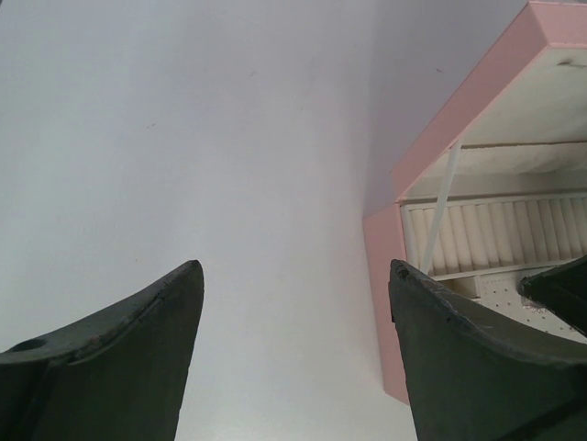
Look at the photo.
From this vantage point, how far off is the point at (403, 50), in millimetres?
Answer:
458 mm
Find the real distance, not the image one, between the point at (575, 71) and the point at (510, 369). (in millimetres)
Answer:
231 mm
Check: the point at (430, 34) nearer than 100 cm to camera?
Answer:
yep
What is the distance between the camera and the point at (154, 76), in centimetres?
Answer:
38.9 cm
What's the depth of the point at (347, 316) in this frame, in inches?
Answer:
15.1 in
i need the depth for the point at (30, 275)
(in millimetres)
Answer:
334 mm
